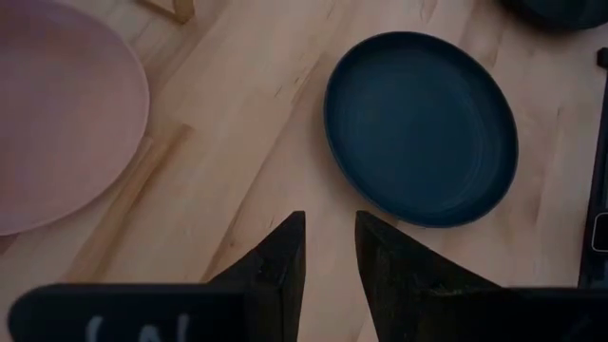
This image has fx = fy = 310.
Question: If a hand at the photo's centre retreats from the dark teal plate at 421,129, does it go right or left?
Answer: left

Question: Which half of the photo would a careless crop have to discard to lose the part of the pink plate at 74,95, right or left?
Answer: left

